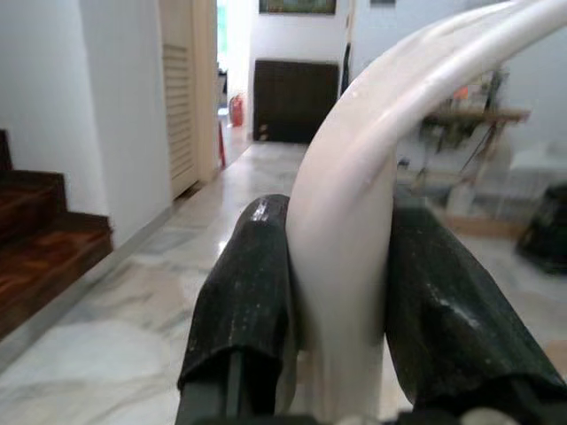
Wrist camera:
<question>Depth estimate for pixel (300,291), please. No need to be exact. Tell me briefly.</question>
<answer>Roughly 7 centimeters.</answer>
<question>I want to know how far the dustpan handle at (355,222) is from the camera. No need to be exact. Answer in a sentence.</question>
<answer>The dustpan handle at (355,222) sits about 6 centimeters away.</answer>
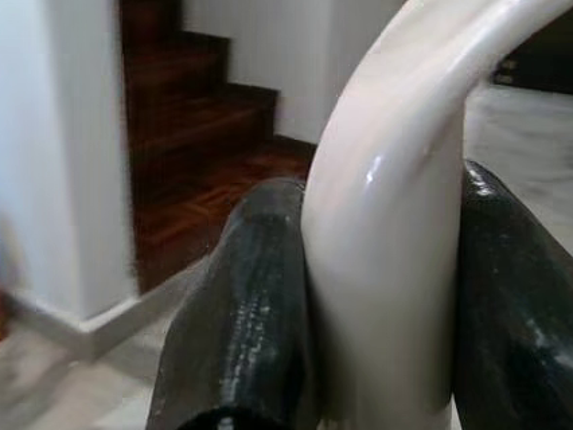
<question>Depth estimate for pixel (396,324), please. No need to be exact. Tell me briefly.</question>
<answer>Roughly 7 centimeters.</answer>
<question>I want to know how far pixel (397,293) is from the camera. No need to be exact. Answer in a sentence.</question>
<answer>Pixel (397,293) sits about 6 centimeters away.</answer>
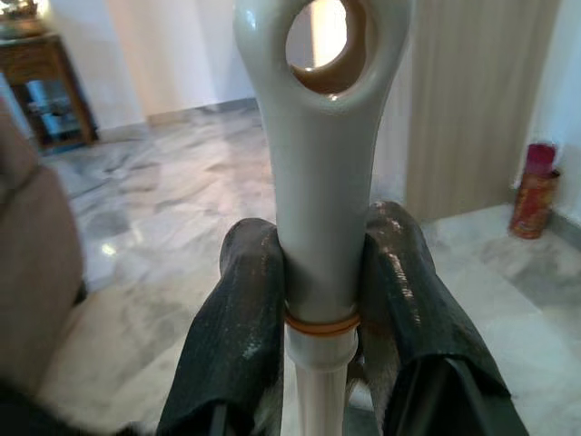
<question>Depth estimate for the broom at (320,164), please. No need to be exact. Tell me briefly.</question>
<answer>Roughly 7 centimeters.</answer>
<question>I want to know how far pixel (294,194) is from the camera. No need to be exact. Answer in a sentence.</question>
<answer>Pixel (294,194) sits about 7 centimeters away.</answer>
